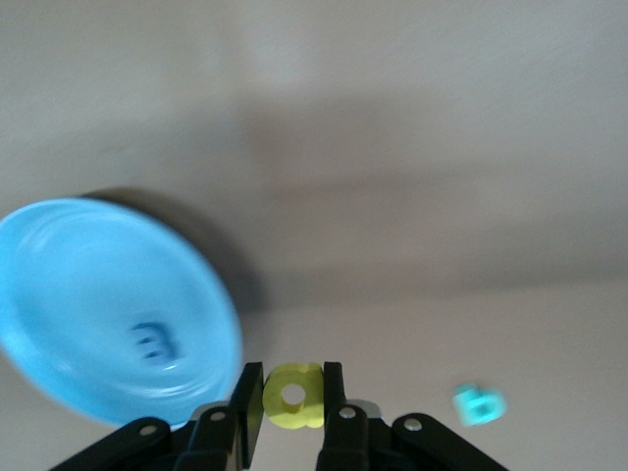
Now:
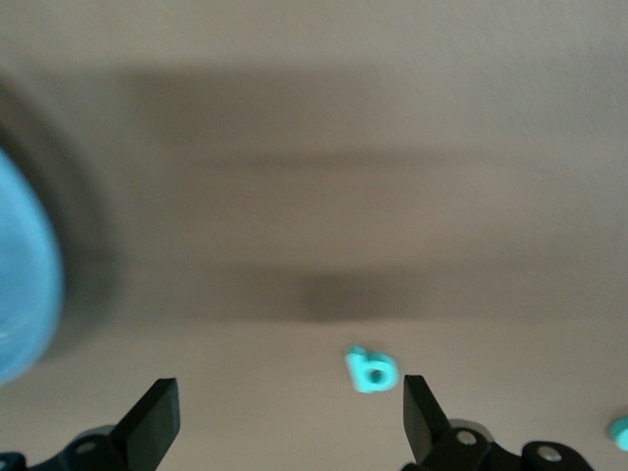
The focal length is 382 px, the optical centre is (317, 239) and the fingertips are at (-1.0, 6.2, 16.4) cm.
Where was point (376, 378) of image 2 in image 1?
[484, 411]
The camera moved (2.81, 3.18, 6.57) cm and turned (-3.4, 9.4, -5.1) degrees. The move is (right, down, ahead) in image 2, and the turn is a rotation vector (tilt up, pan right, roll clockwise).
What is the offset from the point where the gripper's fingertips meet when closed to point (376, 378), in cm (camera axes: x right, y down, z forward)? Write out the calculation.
Same point in image 1: (484, 411)
Lens distortion: small, but the point shifts too little to triangulate reliably
Depth by eye ~ 23.2 cm
Right of the camera = (x - centre x) * depth / focal length = (376 - 317) * 23.2 / 382 = 3.6 cm
Down from the camera = (y - centre y) * depth / focal length = (378 - 239) * 23.2 / 382 = 8.4 cm
Offset = (right, down, depth) - fingertips = (3.6, 8.4, 23.2) - (-1.0, 6.2, 16.4) = (4.6, 2.2, 6.8) cm
Between the fingers? no
